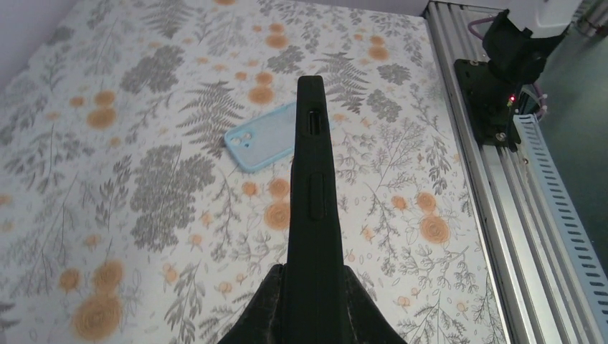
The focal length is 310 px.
When the surface at (x=21, y=87) and the surface at (x=211, y=290) are compared by camera distance, the farther is the surface at (x=21, y=87).
The distance between the camera and the surface at (x=67, y=307) comes out to 321mm.
The camera is separated from the surface at (x=315, y=37) by 605mm.
The distance between the lens and the surface at (x=226, y=99) is 496mm.
From where the picture was taken, the surface at (x=376, y=225) is about 403mm away.
Relative to the camera, the surface at (x=78, y=290) sits at a depth of 331mm.
A straight line from the surface at (x=67, y=307) to the surface at (x=376, y=225) would be 358mm long.
The estimated distance from the surface at (x=21, y=87) to the surface at (x=78, y=290) is 352mm.
